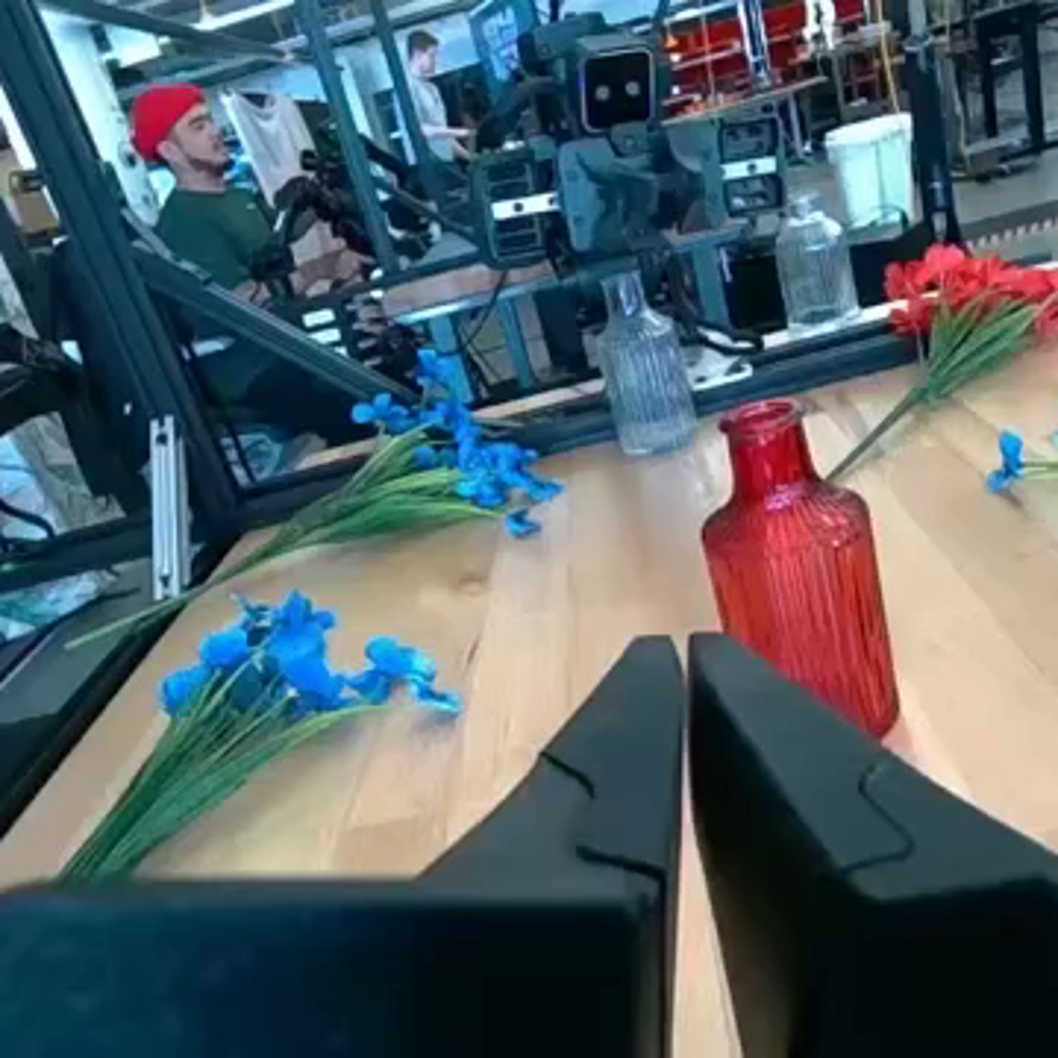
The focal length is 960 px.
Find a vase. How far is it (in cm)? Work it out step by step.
Location: (789, 539)
Endpoints: (712, 585), (875, 561)
Size in the image = √((875 − 712)² + (585 − 561)²) = 165 px
Actual size ≈ 5.3 cm
Depth = focal length × actual size ÷ size in the image = 960 × 5.3 ÷ 165 = 30.8 cm
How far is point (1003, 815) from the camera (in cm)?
29.1
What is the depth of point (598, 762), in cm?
7.3
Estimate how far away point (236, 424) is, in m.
0.827
